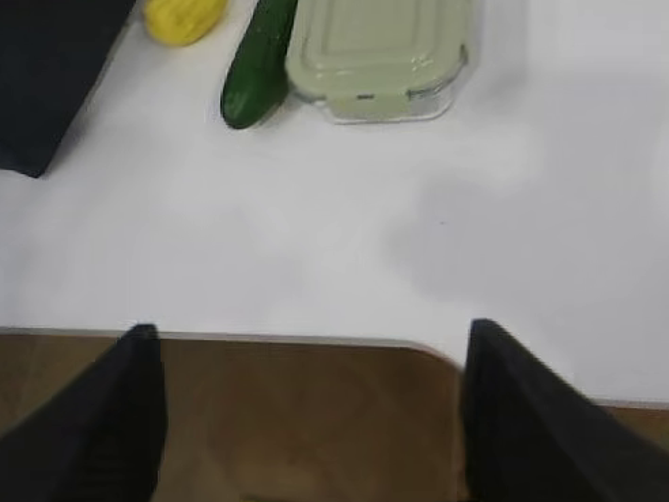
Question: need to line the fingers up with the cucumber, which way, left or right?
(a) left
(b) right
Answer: (a) left

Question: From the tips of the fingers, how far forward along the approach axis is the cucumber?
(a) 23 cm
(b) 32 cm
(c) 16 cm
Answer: (b) 32 cm

